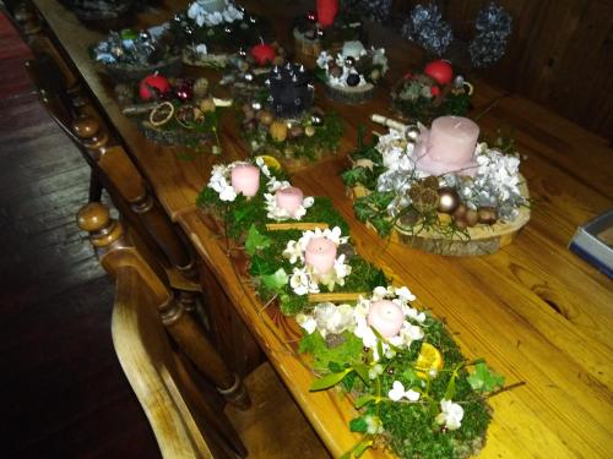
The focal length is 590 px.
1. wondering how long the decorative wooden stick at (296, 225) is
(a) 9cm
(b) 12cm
a
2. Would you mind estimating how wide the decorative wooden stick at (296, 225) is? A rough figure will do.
1cm
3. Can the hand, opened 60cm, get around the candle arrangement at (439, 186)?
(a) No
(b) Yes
b
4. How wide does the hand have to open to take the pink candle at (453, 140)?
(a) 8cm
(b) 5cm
a
